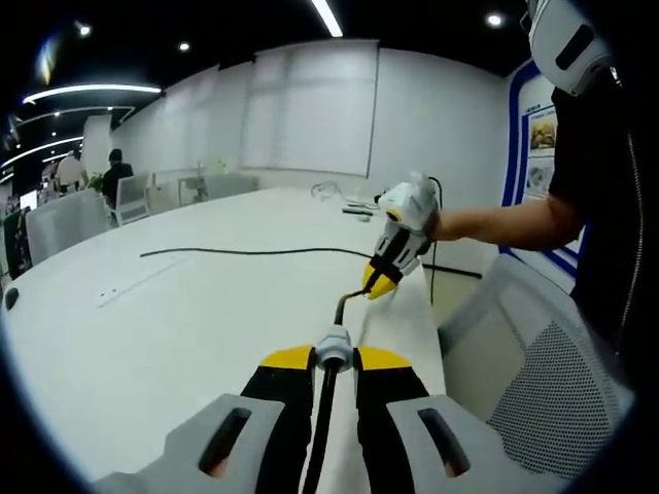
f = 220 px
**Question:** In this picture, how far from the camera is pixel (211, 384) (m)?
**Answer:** Pixel (211, 384) sits about 0.187 m away.

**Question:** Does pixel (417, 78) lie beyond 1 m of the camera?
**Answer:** yes

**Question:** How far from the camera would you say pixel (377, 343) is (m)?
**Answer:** Roughly 0.290 m.

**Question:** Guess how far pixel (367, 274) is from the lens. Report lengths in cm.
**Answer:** Depth: 35.8 cm.

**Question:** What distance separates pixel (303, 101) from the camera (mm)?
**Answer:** Its depth is about 2188 mm.

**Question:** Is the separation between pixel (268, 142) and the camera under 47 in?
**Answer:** no

